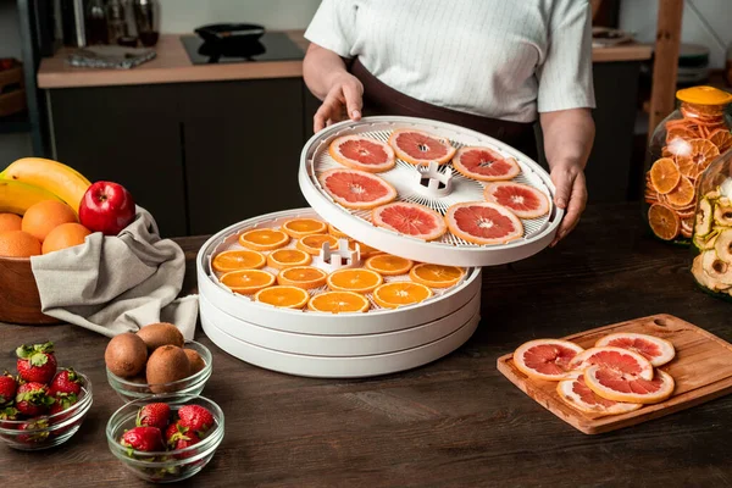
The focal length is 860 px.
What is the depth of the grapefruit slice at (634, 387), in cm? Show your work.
Opposite edges: (584, 382), (675, 387)
True span ~ 12.7 cm
Span in pixels = sqrt((675 - 584)**2 + (387 - 382)**2) = 91 px
Depth = focal length * true span / span in pixels = 860 * 12.7 / 91 = 120.0 cm
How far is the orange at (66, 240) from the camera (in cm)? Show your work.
Opposite edges: (41, 245), (90, 232)
True span ~ 8.4 cm
Span in pixels = sqrt((90 - 41)**2 + (245 - 232)**2) = 51 px
Depth = focal length * true span / span in pixels = 860 * 8.4 / 51 = 141.6 cm
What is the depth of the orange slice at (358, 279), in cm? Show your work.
Opposite edges: (328, 276), (382, 283)
True span ~ 8.5 cm
Span in pixels = sqrt((382 - 328)**2 + (283 - 276)**2) = 54 px
Depth = focal length * true span / span in pixels = 860 * 8.5 / 54 = 135.4 cm
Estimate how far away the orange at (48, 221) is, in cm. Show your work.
Opposite edges: (24, 231), (68, 205)
True span ~ 8.9 cm
Span in pixels = sqrt((68 - 24)**2 + (231 - 205)**2) = 51 px
Depth = focal length * true span / span in pixels = 860 * 8.9 / 51 = 150.1 cm
